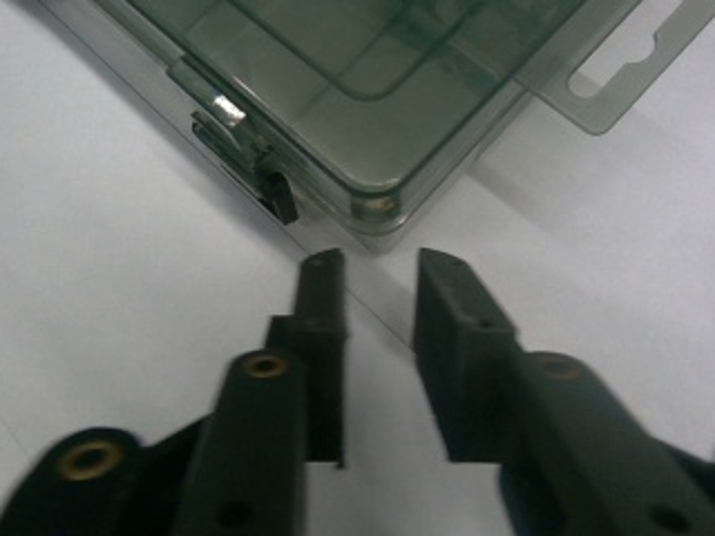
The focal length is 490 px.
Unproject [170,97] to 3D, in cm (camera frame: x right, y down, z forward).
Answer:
(-5.7, -5.2, 14.6)

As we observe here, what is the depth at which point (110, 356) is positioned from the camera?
13.2 centimetres

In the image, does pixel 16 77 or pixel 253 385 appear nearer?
pixel 253 385

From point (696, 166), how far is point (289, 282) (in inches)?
4.41

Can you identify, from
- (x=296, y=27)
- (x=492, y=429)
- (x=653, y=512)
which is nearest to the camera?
(x=653, y=512)

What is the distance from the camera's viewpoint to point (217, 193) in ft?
0.457

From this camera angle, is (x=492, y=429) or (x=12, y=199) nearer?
(x=492, y=429)

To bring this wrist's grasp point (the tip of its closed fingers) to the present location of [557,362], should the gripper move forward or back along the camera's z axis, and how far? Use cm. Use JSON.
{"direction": "back", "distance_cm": 4.0}

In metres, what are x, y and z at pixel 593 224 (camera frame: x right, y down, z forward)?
(0.062, -0.011, 0.129)

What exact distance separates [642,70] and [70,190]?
5.98 inches

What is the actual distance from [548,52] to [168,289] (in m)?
0.109

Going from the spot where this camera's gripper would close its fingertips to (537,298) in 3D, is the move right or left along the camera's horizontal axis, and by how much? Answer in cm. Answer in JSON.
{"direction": "right", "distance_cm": 4.2}

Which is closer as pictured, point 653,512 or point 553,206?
point 653,512

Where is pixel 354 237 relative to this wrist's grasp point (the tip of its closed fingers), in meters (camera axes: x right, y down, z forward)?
(-0.005, -0.014, 0.018)

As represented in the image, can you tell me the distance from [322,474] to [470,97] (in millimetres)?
93

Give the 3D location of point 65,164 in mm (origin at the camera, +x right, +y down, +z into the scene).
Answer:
(-90, -32, 146)

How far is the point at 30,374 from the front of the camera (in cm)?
13.2

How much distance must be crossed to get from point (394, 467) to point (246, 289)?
60mm

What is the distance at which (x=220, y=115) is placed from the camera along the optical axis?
0.101 metres

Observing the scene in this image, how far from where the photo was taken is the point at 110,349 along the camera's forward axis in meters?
0.132

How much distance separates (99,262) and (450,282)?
105mm

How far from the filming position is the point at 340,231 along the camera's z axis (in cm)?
13.3

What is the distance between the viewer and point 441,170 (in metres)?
0.096

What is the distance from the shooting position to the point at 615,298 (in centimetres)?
12.5

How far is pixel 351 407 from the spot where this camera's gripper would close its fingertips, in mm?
32

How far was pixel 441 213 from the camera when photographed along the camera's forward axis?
0.132m

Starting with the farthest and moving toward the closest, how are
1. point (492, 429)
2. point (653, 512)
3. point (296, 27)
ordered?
1. point (296, 27)
2. point (492, 429)
3. point (653, 512)
